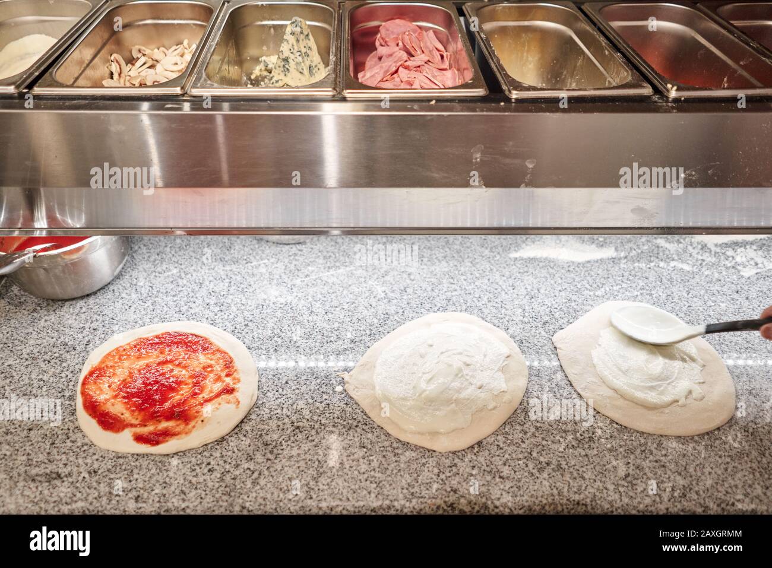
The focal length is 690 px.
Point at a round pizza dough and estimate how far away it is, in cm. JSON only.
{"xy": [207, 424], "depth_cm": 84.2}
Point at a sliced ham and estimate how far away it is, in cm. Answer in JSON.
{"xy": [408, 59], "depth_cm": 97.1}
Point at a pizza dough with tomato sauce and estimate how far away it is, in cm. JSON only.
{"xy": [165, 388], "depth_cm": 88.6}
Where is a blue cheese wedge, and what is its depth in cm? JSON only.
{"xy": [292, 60], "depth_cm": 96.6}
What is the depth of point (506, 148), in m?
0.829
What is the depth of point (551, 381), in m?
0.902
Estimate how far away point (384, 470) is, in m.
0.805
